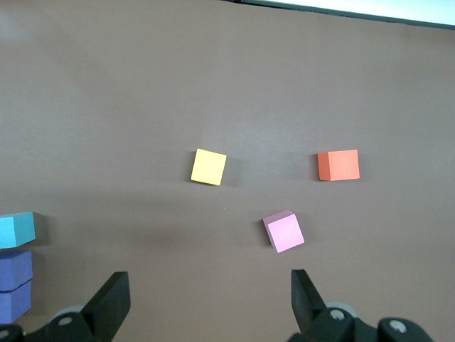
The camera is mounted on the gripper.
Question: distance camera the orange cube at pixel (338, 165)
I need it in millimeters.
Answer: 553 mm.

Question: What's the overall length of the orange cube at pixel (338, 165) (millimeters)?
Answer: 80 mm.

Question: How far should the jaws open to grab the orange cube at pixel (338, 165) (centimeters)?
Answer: 5.7 cm.

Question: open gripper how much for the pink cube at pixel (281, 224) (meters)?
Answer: 0.063 m.

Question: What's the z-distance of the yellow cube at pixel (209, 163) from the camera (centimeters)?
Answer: 53.9 cm.

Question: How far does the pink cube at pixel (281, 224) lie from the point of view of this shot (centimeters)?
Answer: 55.0 cm.

